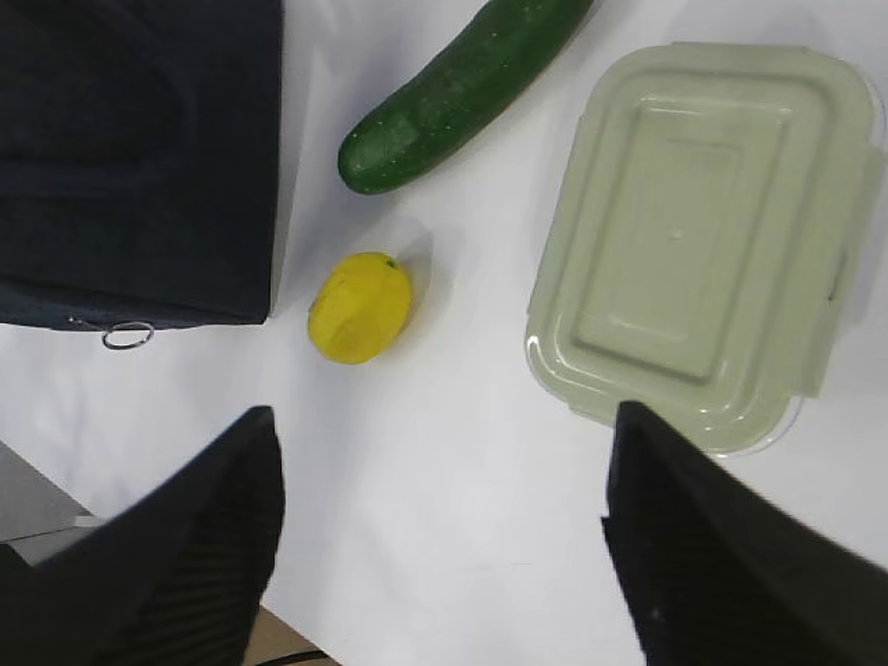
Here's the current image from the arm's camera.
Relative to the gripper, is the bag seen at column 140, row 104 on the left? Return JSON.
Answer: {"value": true}
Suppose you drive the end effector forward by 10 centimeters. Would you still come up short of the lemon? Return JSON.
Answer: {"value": true}
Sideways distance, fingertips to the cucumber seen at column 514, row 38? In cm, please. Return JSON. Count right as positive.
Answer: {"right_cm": 3.9}
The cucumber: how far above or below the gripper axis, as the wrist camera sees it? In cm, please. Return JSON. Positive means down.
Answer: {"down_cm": -5.6}
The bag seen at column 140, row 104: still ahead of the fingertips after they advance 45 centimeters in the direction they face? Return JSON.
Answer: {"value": false}
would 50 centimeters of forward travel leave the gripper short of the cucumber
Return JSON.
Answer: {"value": false}
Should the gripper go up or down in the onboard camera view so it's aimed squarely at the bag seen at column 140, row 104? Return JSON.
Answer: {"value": "up"}
